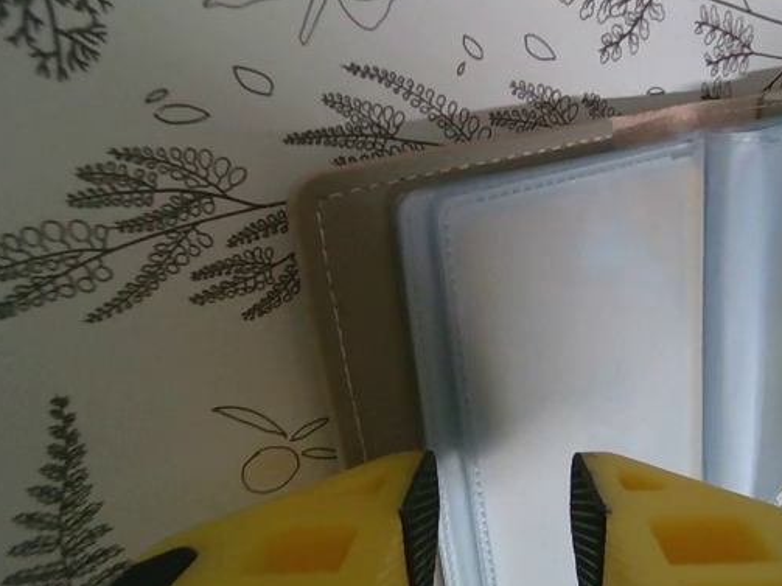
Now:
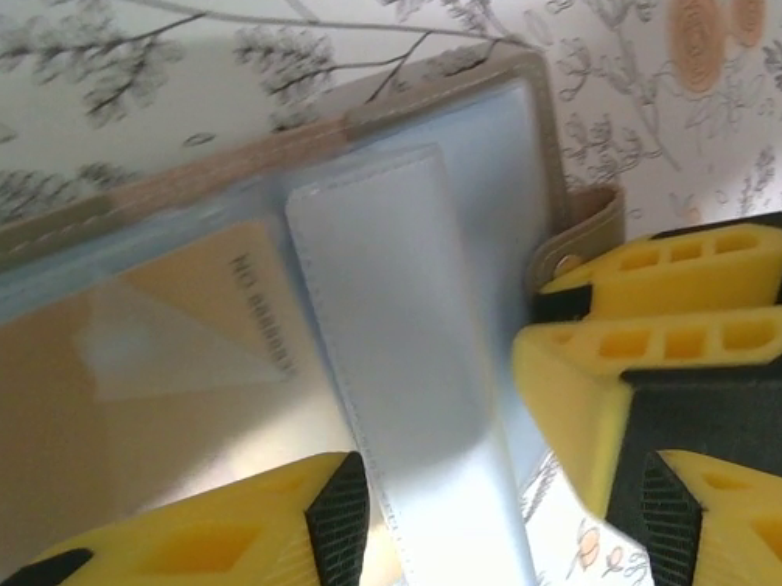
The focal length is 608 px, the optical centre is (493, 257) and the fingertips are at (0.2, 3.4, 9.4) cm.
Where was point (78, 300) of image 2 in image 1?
[586, 201]
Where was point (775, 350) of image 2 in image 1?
out of view
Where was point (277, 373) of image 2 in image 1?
[676, 310]
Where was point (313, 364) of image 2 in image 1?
[695, 312]
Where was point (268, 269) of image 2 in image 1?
[691, 214]
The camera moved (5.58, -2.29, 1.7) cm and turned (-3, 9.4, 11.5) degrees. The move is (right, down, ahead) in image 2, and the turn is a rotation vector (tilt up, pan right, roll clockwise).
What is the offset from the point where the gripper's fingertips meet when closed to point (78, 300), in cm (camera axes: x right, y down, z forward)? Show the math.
Same point in image 1: (586, 201)
Lens distortion: small
Without the rotation = (586, 201) rotated by (3, -9.4, -11.5) degrees = (470, 162)
Parallax in x = 470 − 78 = 392 px
Pixels from centre = 470 − 493 = -23 px
Depth = (focal length × move right − pixels from centre × move ahead) / parallax = (608 × 5.58 − (-23) × 1.7) / 392 = (3392.64 − (-39.1)) / 392 = 3431.74 / 392 = 8.8 cm
Right of the camera = (x − centre x) × depth / focal length = (78 − 493) × 8.8 / 608 = -6.0 cm
Down from the camera = (y − centre y) × depth / focal length = (300 − 257) × 8.8 / 608 = 0.6 cm
From the fingertips = (right, down, depth) − fingertips = (-6.0, 0.6, 8.8) − (0.2, 3.4, 9.4) = (-6.2, -2.8, -0.6) cm
Between the fingers? no
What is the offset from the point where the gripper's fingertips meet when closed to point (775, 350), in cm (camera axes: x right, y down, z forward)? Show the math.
Same point in image 1: out of view, so can't triangulate
Estimated depth ≈ 10.5 cm
Right of the camera = (x − centre x) × depth / focal length = (775 − 493) × 10.5 / 608 = 4.9 cm
Down from the camera = (y − centre y) × depth / focal length = (350 − 257) × 10.5 / 608 = 1.6 cm
From the fingertips = (right, down, depth) − fingertips = (4.9, 1.6, 10.5) − (0.2, 3.4, 9.4) = (4.7, -1.8, 1.1) cm
Between the fingers? no
